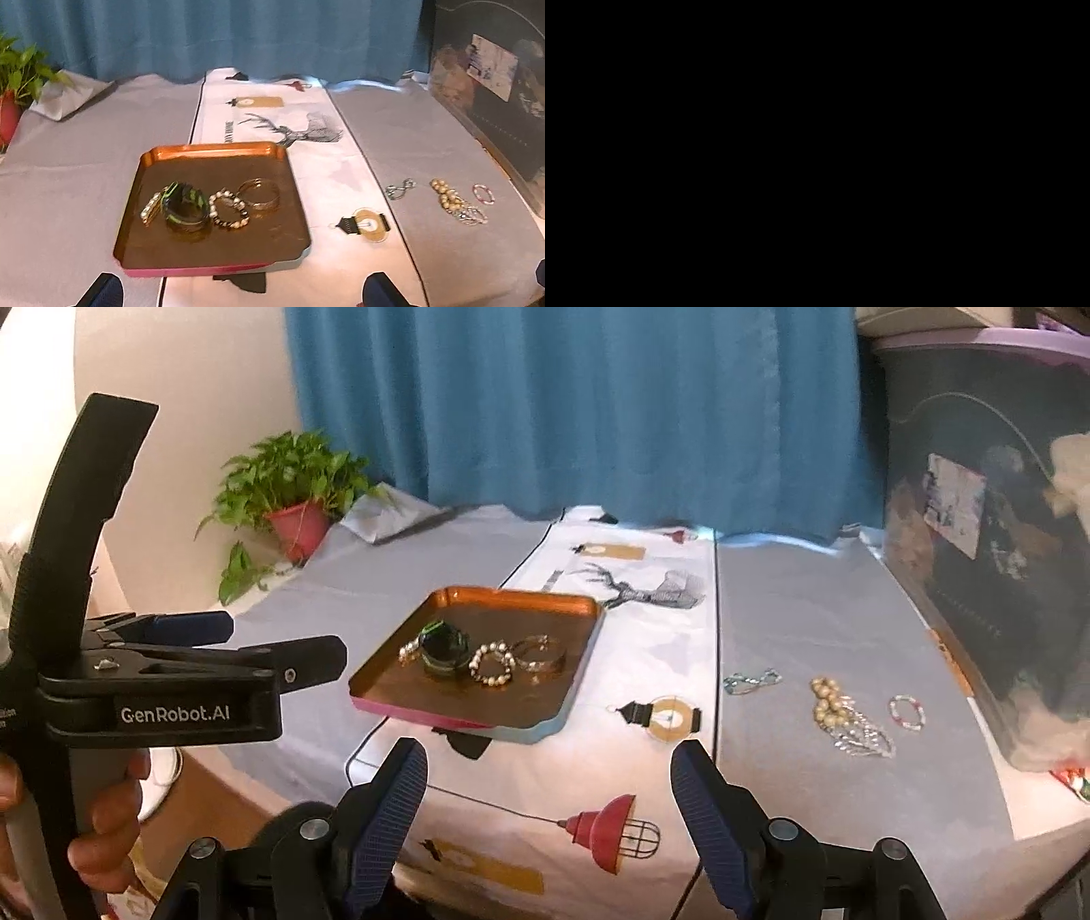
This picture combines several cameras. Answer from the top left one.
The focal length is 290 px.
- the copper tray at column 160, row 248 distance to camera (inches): 14.6
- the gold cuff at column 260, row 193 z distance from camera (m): 0.445
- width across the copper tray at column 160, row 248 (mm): 263
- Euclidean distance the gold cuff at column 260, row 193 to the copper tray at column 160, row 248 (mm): 171
